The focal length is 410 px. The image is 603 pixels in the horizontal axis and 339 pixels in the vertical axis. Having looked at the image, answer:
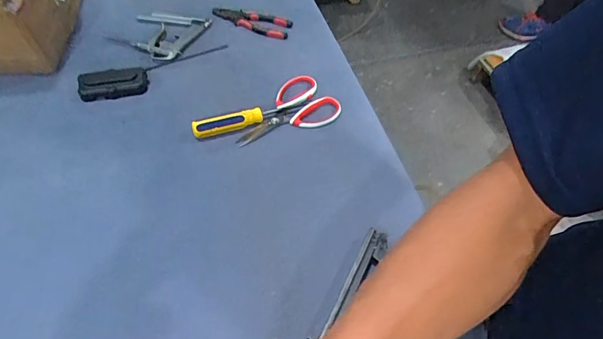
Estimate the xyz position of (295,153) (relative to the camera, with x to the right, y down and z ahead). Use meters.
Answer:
(-0.010, -0.026, 0.669)

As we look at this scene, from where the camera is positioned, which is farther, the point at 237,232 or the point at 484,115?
the point at 484,115

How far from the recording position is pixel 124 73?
68.6 cm

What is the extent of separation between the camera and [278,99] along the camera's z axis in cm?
70.3

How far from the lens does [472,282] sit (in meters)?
0.270

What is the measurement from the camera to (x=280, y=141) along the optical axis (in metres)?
0.672

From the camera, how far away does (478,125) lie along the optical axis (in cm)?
165.2

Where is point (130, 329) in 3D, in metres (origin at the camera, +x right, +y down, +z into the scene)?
(-0.212, 0.199, 0.507)

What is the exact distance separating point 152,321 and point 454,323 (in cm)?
39.3

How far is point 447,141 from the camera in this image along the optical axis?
5.266ft

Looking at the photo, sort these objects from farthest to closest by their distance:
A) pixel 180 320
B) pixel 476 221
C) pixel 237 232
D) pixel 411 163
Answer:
1. pixel 411 163
2. pixel 237 232
3. pixel 180 320
4. pixel 476 221

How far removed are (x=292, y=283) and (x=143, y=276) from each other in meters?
0.200

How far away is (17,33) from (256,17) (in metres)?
0.408

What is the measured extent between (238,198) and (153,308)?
191mm

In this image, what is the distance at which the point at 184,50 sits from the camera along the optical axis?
0.772 metres

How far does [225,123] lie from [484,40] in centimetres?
194.9

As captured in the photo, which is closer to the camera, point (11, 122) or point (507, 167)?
point (507, 167)

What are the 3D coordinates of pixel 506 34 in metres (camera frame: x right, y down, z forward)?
(0.995, -0.653, 1.983)

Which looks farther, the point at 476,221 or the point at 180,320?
the point at 180,320

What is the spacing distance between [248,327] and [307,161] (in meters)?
0.270

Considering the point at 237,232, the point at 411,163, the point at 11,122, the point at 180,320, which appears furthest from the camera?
the point at 411,163

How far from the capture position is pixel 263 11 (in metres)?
1.203

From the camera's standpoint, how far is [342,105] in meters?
0.721
